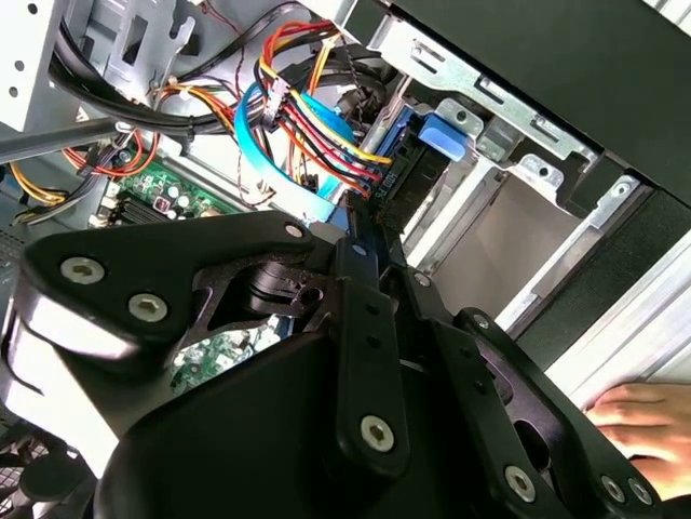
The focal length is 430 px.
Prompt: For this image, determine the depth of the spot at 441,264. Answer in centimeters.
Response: 33.2 centimeters.

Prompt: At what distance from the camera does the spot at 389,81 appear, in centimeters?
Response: 25.3 centimeters.

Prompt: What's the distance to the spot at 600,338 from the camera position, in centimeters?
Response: 35.0 centimeters.

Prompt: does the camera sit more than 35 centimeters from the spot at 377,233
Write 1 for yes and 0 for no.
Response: 0

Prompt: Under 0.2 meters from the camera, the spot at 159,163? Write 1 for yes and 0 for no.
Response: 0

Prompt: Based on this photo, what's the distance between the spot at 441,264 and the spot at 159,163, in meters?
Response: 0.226 meters.

